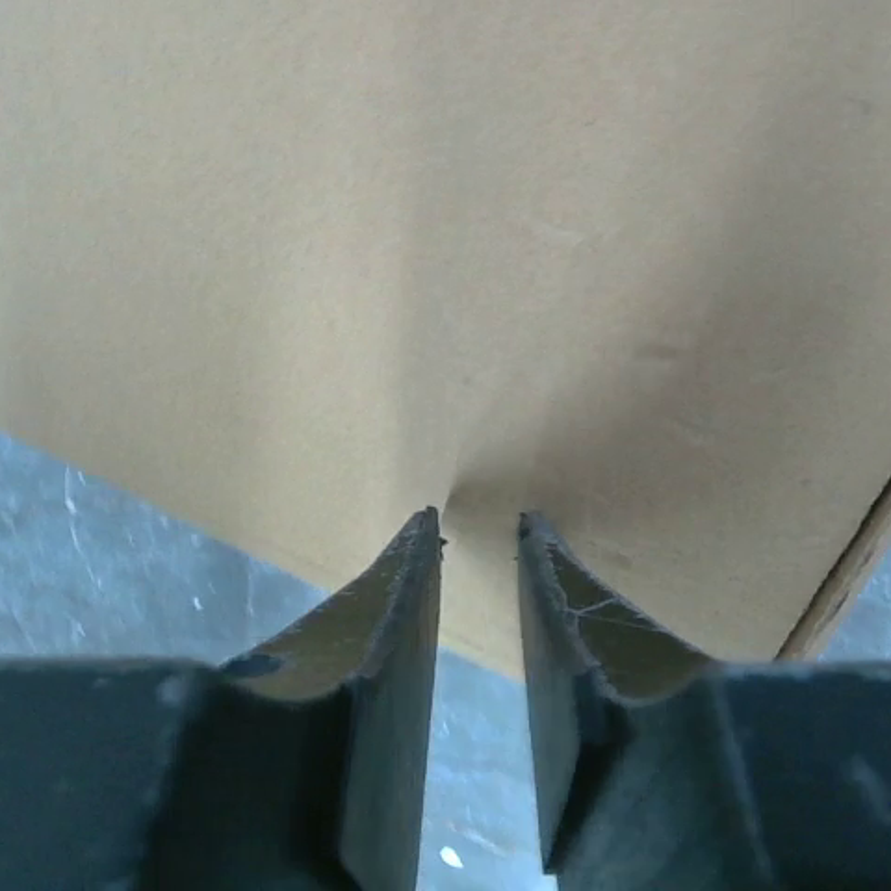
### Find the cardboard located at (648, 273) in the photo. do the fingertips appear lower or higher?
lower

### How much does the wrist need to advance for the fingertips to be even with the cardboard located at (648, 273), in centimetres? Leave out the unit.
2.1

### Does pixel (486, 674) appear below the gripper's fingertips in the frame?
yes

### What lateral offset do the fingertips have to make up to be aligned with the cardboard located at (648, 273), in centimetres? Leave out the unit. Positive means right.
+3.0

